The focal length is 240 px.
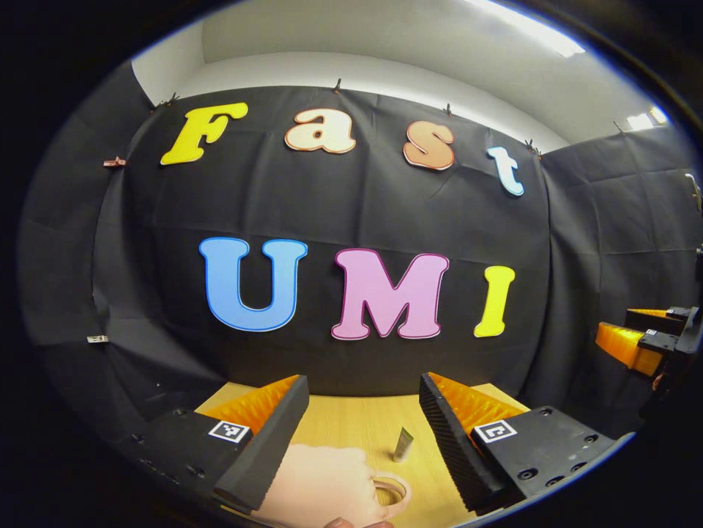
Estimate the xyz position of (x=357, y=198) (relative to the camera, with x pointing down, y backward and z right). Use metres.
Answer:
(-0.227, -0.687, 0.017)

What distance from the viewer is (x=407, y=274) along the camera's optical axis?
0.690 metres

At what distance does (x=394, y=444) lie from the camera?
45.3 centimetres

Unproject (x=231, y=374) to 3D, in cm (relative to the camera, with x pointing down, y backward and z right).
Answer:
(44.0, -67.1, -43.4)

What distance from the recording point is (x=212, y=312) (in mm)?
656

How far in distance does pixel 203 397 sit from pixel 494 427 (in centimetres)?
102.0

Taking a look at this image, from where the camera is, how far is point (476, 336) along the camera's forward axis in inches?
28.82

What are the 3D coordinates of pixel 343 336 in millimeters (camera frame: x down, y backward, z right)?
(250, -686, -25)

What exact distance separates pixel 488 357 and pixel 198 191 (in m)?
1.282

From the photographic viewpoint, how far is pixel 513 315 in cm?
74.8

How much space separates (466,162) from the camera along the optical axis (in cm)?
75.3

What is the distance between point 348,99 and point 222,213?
2.208ft

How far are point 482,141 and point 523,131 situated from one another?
0.516 meters

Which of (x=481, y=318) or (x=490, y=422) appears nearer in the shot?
(x=490, y=422)

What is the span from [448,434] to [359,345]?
661 millimetres

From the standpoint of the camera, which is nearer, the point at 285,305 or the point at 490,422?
the point at 490,422

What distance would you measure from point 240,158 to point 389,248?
0.611 meters

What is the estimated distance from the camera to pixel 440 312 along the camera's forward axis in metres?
0.720

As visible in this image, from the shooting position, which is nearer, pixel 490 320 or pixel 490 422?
pixel 490 422

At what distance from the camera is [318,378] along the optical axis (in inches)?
27.16

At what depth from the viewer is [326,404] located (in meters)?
0.670
